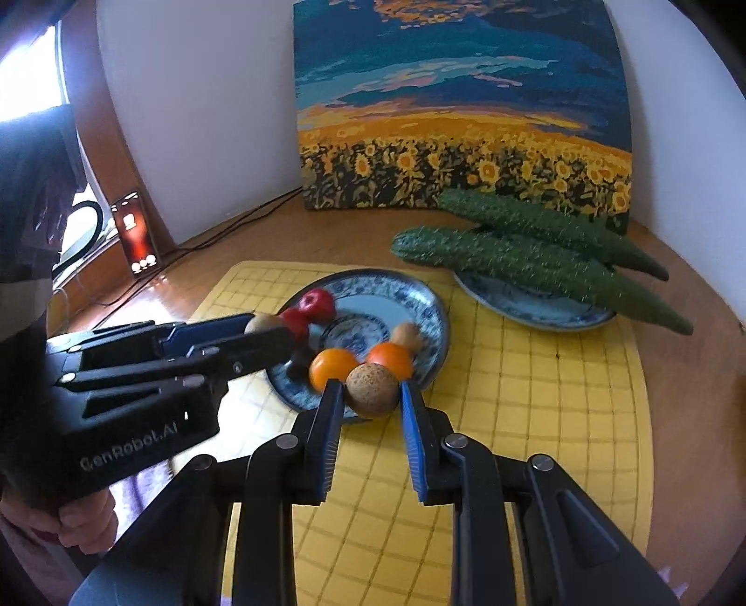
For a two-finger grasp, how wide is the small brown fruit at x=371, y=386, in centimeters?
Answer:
roughly 2.1 cm
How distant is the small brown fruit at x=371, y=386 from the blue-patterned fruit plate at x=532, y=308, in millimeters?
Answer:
roughly 168 mm
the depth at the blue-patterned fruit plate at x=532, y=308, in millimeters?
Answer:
roughly 210 mm
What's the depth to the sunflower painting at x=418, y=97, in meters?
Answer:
roughly 0.294 m
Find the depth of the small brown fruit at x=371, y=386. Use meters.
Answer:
roughly 0.111 m
